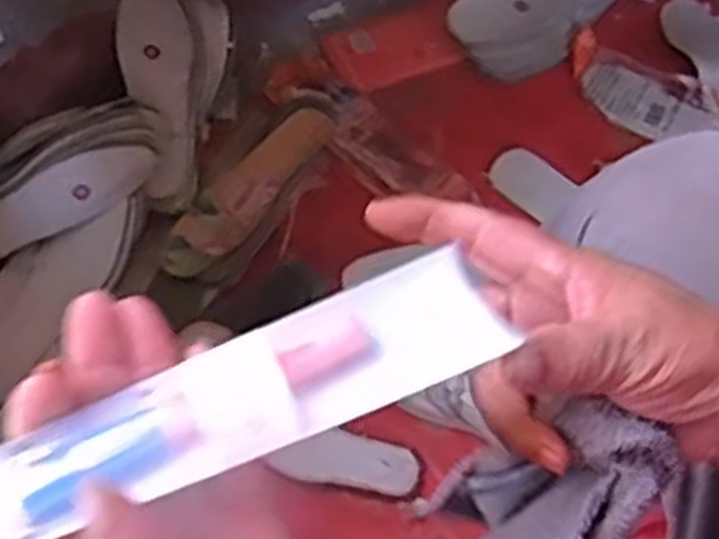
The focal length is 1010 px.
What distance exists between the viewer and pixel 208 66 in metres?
0.977

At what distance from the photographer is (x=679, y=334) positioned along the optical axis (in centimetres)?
33.7

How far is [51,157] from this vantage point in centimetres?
90.9

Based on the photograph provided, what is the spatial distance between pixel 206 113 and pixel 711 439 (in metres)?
0.739

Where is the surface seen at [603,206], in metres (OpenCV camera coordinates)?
(0.120, -0.031, 0.494)

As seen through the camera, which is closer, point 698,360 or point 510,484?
point 698,360

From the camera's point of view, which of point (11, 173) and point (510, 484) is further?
point (11, 173)

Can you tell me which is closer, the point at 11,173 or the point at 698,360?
the point at 698,360

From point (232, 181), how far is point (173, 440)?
72.9 cm

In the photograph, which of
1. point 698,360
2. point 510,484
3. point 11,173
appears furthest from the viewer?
point 11,173

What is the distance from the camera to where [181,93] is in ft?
3.150

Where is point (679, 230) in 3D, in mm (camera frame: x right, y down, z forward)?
(147, -18, 461)

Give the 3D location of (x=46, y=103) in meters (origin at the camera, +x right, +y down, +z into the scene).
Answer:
(-0.295, -0.157, 0.945)

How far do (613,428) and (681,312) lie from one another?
0.046m

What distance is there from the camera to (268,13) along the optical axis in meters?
1.070

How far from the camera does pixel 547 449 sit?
13.86 inches

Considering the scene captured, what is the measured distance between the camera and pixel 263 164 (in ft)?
3.309

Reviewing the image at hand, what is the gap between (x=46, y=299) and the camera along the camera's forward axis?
0.923 metres

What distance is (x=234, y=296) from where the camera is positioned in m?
0.933

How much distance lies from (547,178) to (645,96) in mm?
151

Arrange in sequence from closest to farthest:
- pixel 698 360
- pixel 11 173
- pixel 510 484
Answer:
pixel 698 360, pixel 510 484, pixel 11 173

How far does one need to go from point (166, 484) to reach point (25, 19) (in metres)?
0.666

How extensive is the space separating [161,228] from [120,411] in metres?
0.689
